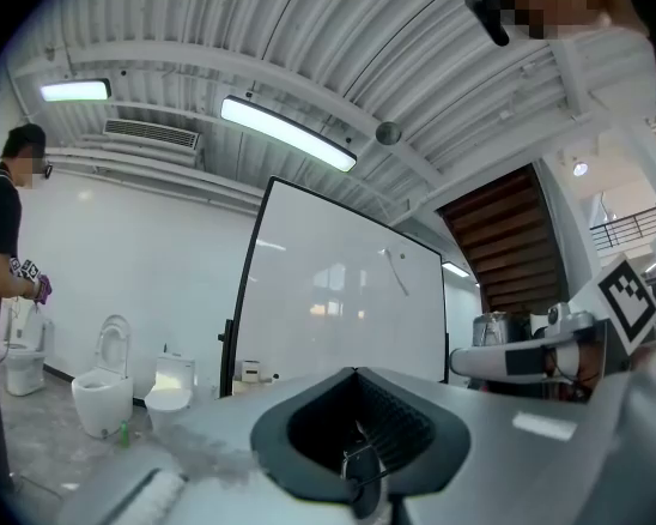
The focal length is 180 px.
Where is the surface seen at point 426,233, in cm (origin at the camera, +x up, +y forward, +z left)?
(50.6, 271.0, -162.1)

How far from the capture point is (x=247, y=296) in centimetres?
55.5

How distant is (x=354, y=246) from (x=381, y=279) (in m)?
0.204

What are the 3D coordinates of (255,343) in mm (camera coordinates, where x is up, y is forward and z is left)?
(-252, 526, 233)

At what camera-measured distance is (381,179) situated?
1.990 meters

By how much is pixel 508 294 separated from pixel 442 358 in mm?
2372

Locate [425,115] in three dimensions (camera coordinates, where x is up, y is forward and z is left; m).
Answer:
(1.330, 1.227, -0.824)

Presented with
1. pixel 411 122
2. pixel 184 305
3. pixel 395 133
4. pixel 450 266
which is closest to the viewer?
pixel 395 133

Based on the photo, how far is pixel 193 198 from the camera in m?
2.072

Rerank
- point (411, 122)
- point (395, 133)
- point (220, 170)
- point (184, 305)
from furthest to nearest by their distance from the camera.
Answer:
point (220, 170) → point (184, 305) → point (411, 122) → point (395, 133)

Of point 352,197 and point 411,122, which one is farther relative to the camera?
point 352,197

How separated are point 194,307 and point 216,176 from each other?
150.1cm

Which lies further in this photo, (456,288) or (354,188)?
(456,288)

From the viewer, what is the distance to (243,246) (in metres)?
2.300

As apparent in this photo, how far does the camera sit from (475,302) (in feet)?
10.966

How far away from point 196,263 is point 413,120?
2768 mm

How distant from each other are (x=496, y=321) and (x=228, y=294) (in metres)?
3.261

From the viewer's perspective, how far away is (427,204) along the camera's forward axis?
193.6 centimetres

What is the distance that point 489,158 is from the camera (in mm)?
1263

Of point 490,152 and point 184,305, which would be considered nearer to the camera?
point 490,152

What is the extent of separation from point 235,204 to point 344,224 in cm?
204.3

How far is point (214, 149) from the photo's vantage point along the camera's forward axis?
5.851 feet

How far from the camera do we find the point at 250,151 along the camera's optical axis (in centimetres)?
183.5
